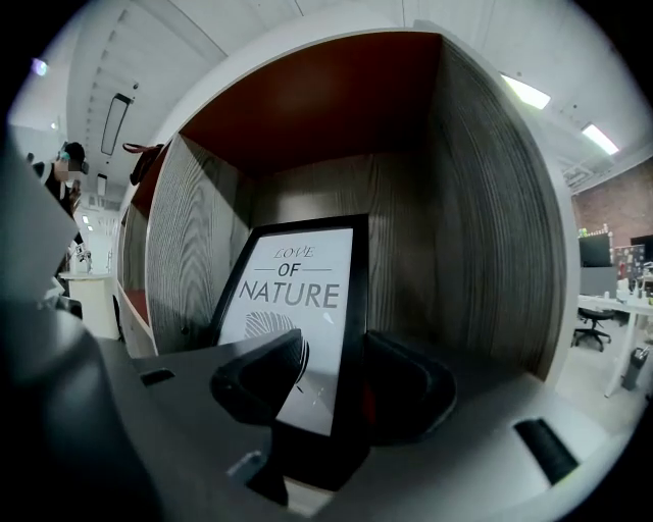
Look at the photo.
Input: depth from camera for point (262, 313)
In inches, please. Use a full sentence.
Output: The range from the camera to point (262, 313) is 4.9 inches.
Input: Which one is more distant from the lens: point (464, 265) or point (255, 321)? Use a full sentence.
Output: Between point (464, 265) and point (255, 321), the more distant from the lens is point (255, 321).
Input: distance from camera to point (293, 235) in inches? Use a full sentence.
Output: Seen from the camera, point (293, 235) lies at a depth of 5.9 inches.
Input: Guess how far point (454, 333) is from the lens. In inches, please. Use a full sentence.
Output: Relative to the camera, point (454, 333) sits at a depth of 3.8 inches.
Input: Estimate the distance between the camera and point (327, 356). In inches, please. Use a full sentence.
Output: The distance between the camera and point (327, 356) comes out to 3.9 inches.
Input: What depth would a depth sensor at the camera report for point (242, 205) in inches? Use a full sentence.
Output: Along the camera's viewing axis, point (242, 205) is 8.0 inches out.
